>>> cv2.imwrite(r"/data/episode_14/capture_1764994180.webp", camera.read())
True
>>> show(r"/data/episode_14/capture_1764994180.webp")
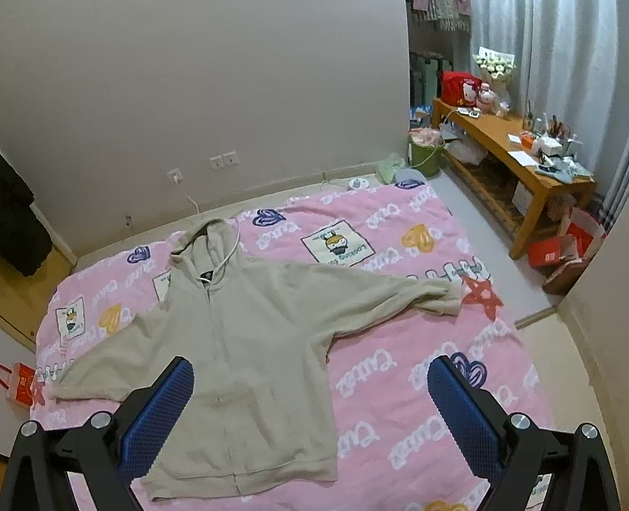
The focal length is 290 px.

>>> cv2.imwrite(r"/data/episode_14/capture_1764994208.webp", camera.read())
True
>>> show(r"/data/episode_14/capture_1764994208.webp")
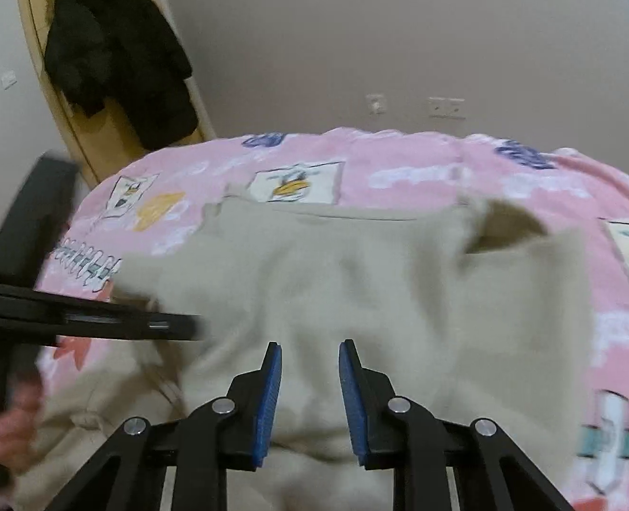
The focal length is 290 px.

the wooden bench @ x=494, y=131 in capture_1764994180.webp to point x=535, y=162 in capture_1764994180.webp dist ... 0.35 m
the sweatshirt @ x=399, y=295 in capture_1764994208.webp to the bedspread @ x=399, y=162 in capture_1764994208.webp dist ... 0.27 m
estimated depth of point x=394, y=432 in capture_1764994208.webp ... 0.07 m
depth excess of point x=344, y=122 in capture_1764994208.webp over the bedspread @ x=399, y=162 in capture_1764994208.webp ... 1.06 m
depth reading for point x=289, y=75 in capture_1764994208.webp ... 1.39 m
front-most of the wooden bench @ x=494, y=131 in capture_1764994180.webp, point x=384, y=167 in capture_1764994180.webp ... the wooden bench @ x=494, y=131 in capture_1764994180.webp
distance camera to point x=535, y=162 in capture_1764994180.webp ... 1.10 m
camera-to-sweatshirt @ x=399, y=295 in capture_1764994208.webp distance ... 0.21 m
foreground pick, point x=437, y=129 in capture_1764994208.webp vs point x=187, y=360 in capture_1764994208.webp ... point x=187, y=360 in capture_1764994208.webp
